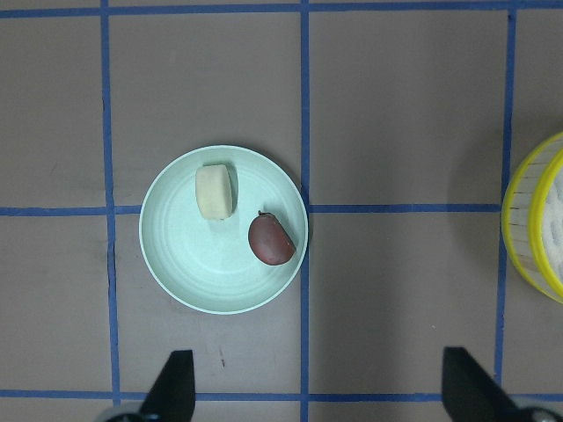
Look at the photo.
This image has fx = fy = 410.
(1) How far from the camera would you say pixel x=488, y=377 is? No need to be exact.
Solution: Around 124 millimetres.
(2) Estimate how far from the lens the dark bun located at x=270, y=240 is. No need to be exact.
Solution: Maybe 460 millimetres.
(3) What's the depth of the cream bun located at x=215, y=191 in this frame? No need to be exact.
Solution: Looks like 473 millimetres.
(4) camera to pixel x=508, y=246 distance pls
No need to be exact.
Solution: I'd say 483 millimetres.
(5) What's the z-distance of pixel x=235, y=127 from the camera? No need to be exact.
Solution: Approximately 498 millimetres.
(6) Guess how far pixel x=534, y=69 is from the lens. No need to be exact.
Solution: I'd say 481 millimetres.
